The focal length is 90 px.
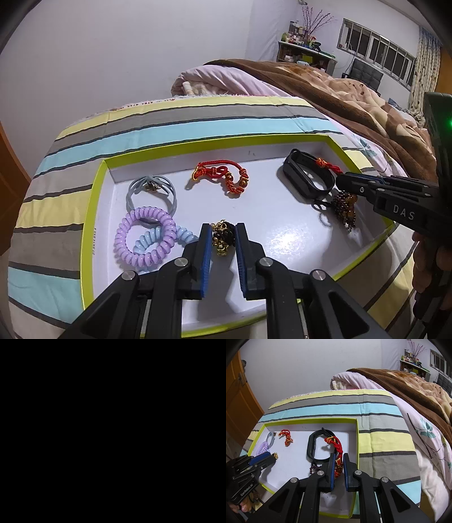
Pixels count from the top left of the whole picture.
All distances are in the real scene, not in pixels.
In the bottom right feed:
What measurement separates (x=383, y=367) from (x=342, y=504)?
1.96 m

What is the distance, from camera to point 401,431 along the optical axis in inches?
6.02

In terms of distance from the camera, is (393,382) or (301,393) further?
(301,393)

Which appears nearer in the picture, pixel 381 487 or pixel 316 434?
pixel 381 487

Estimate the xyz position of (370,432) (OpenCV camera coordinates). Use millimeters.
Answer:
(64, -4, 165)

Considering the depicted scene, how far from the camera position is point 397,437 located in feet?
0.47

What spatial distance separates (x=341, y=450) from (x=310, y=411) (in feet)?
0.57

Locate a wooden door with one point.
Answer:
(238,395)

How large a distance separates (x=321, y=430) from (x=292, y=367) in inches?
46.16

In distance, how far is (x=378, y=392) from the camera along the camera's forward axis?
26.1 centimetres

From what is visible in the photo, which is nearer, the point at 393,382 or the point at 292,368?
the point at 393,382

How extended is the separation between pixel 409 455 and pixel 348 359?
4.522 feet

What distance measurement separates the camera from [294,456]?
15.5 cm

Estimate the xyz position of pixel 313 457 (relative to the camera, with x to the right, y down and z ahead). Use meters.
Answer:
(-0.041, 0.038, 0.133)

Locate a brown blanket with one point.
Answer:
(410, 384)

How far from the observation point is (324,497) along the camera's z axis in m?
0.10

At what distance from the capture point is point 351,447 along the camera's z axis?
15.1cm

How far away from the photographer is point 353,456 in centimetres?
14.1

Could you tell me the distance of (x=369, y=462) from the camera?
5.11 inches

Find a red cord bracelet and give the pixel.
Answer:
(337, 448)
